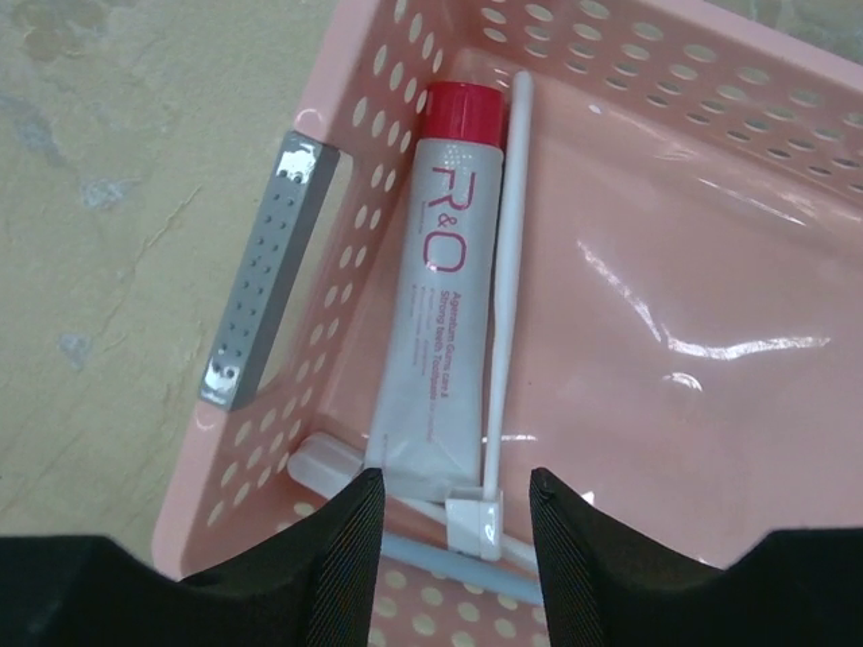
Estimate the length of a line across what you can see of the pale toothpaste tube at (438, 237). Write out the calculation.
Physical size ≈ 15.8 cm
Edges: (421, 498), (449, 83)
Size in the image = √((449 - 421)² + (498 - 83)²) = 416 px
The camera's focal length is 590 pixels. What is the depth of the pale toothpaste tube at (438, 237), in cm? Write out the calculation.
Depth = focal length × physical size / size in the image = 590 × 15.8 / 416 = 22.4 cm
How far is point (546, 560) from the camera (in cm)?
11.3
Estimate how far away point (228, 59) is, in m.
0.230
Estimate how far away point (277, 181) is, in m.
0.153
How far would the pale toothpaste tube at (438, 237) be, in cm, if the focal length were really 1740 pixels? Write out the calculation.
Depth = focal length × physical size / size in the image = 1740 × 15.8 / 416 = 66.1 cm
